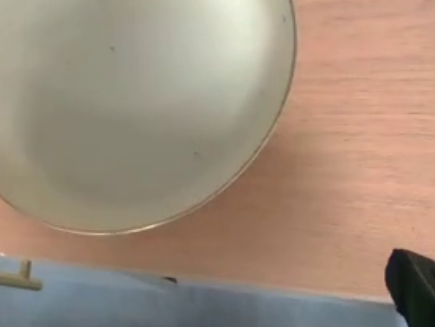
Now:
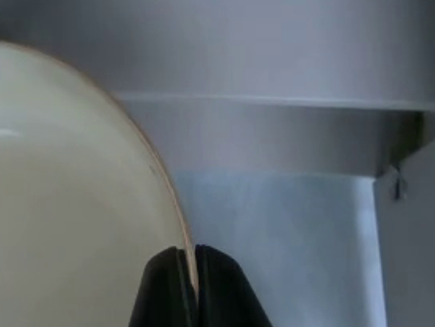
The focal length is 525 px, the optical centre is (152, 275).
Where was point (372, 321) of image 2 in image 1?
out of view
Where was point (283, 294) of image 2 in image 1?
out of view
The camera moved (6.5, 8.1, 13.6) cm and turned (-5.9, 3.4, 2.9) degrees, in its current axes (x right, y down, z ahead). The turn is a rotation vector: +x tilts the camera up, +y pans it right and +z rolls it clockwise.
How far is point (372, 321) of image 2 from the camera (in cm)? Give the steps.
In image 1: out of view, so can't triangulate
Depth by eye ~ 77.9 cm
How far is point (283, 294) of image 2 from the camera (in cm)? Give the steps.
In image 1: out of view, so can't triangulate
Depth by eye ~ 80.5 cm
